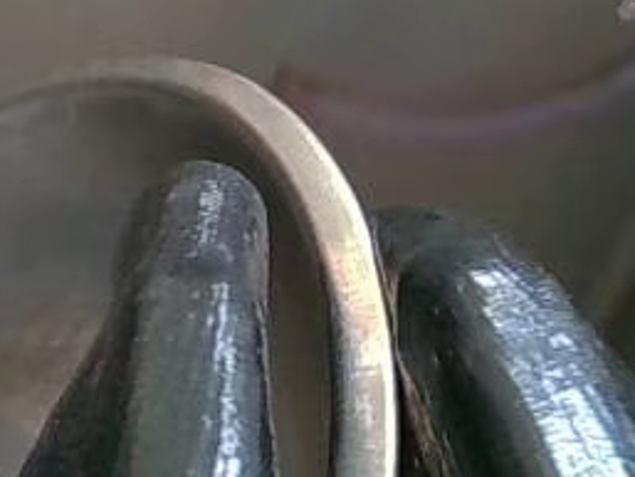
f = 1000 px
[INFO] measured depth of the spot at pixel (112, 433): 0.063 meters
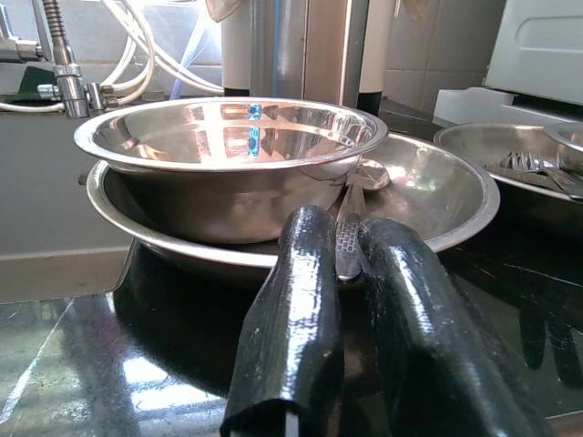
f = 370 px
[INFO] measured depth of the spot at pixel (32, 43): 0.467 meters
